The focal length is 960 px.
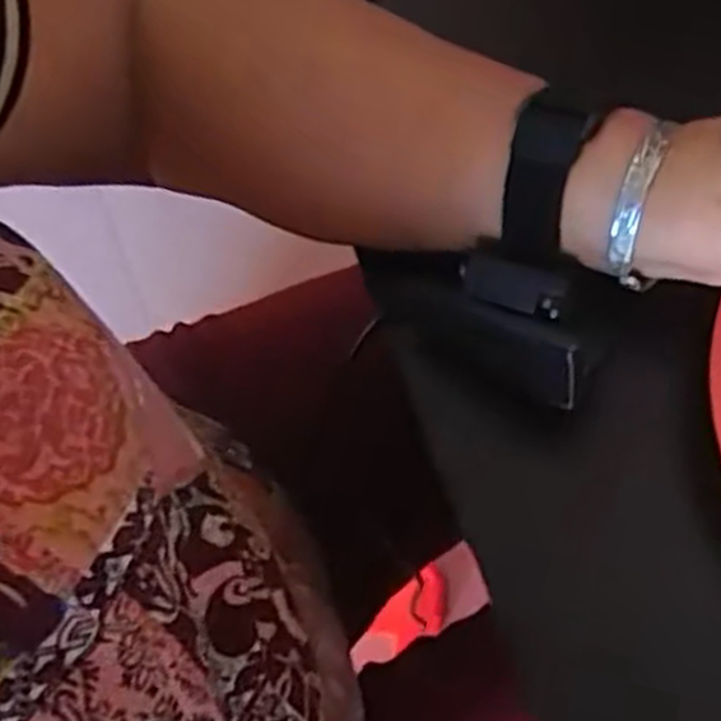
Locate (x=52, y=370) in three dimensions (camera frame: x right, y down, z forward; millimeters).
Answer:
(-78, 2, 274)

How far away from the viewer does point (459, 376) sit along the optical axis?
0.357 m

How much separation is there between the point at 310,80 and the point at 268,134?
2.4 cm

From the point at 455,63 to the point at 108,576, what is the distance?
19.0 centimetres

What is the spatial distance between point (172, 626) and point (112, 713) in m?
0.033

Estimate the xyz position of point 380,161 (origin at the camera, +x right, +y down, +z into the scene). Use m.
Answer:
(0.009, -0.067, 0.325)

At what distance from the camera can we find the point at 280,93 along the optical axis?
33.2 cm

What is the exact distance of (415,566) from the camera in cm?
53.7

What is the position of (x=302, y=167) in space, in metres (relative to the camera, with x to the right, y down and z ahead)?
(-0.017, -0.067, 0.341)

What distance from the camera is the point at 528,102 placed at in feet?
0.982

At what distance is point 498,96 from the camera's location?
1.006 ft

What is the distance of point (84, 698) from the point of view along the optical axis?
24.2cm

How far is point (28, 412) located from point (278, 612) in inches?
4.75

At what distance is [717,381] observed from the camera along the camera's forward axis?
0.305 meters

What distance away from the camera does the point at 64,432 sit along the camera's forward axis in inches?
10.73

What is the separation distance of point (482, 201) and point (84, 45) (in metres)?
0.143

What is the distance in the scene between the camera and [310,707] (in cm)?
33.4
